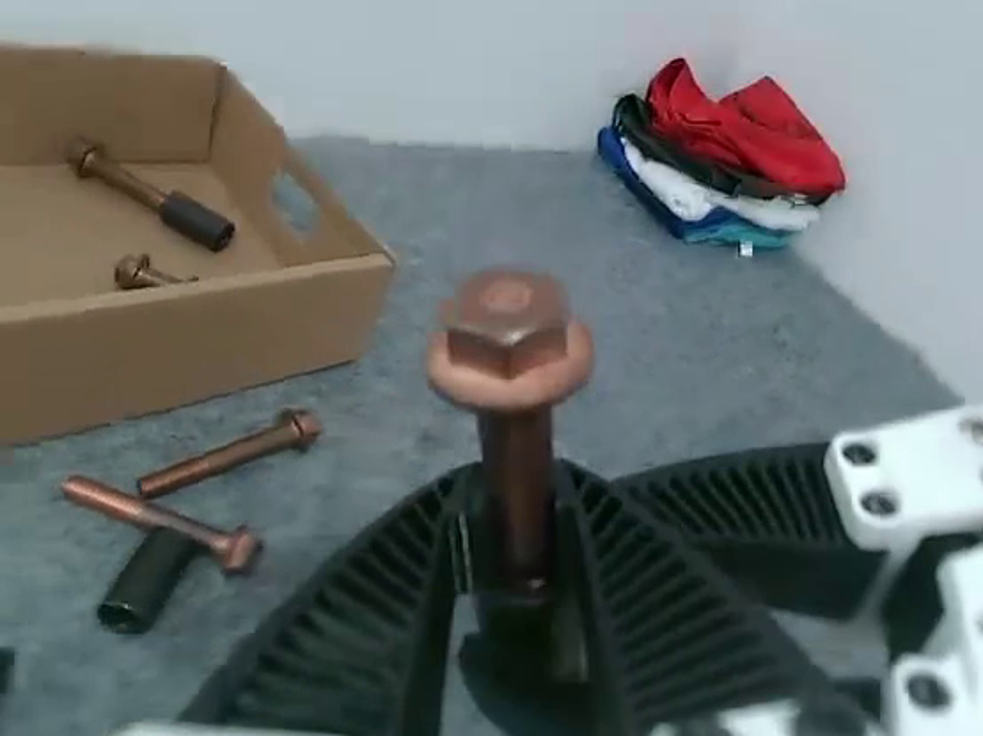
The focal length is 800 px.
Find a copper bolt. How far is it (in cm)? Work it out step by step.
Pixel: (235, 548)
Edges: (74, 476), (254, 557)
Span in the image = sqrt((254 - 74)**2 + (557 - 476)**2) = 197 px
Physical span ~ 7.4 cm
Distance from the camera = focal length * physical span / span in the image = 800 * 7.4 / 197 = 30.1 cm
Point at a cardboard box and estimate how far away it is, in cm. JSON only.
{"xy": [286, 304], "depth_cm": 34.8}
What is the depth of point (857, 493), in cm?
13.1
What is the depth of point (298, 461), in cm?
35.6
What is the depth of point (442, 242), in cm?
53.1
